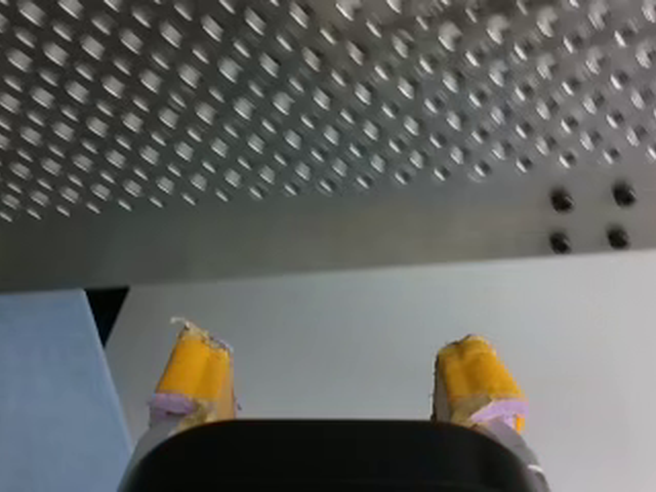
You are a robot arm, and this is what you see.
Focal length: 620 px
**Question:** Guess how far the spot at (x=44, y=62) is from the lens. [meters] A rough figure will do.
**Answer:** The camera is 0.30 m from the spot at (x=44, y=62).

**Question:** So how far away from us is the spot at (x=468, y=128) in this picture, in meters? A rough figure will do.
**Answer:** Around 0.30 m.

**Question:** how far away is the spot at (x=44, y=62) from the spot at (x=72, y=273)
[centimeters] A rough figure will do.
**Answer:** About 16 cm, straight-line.

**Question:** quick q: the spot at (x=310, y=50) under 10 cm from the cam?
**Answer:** No.

